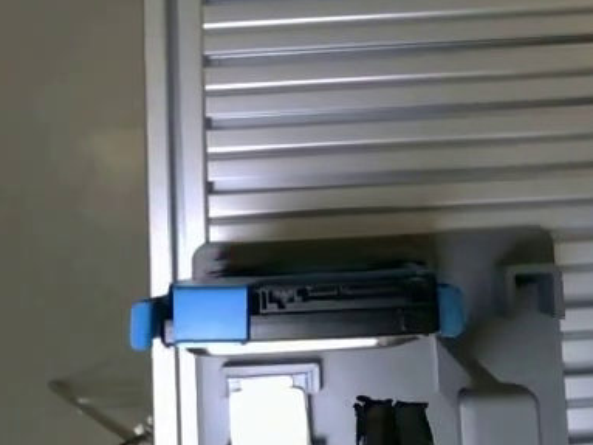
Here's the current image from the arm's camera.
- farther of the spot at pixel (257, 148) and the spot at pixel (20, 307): spot at pixel (20, 307)
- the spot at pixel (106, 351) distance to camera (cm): 125.5
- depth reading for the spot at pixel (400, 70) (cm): 37.3
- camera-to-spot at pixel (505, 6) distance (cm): 36.8
